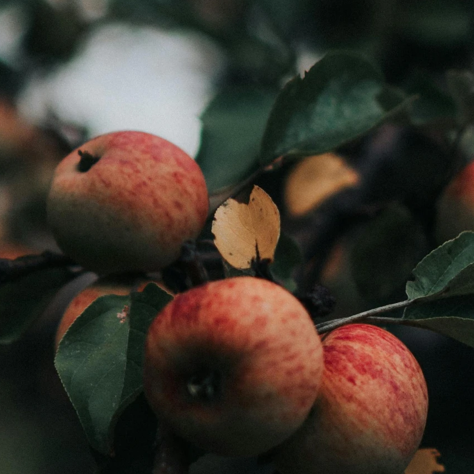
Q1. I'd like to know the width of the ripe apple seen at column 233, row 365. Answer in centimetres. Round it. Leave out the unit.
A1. 6

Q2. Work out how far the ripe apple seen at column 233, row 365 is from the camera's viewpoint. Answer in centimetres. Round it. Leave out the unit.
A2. 43

